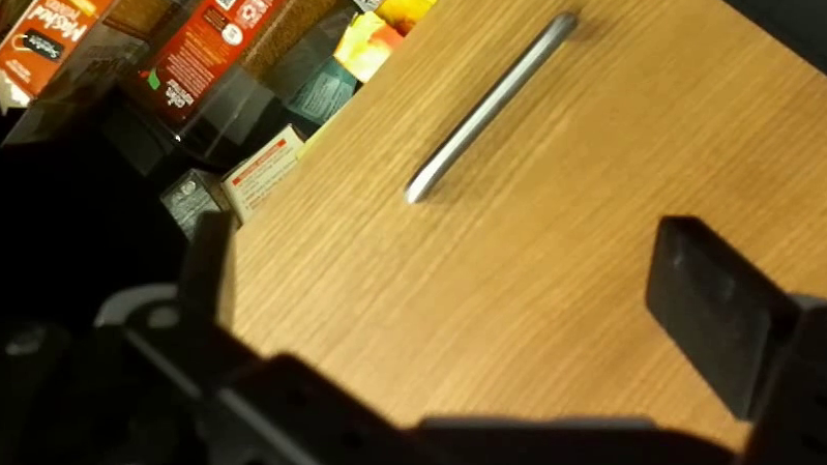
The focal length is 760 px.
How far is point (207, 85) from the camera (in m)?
0.53
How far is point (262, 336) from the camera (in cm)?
34.2
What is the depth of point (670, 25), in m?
0.32
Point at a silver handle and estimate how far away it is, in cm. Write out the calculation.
Position in the image: (558, 30)
Edges: (406, 199), (572, 14)
Size in the image = √((572 - 406)² + (199 - 14)²) = 249 px
True size ≈ 9.8 cm
Depth = focal length · true size / size in the image = 760 · 9.8 / 249 = 29.9 cm
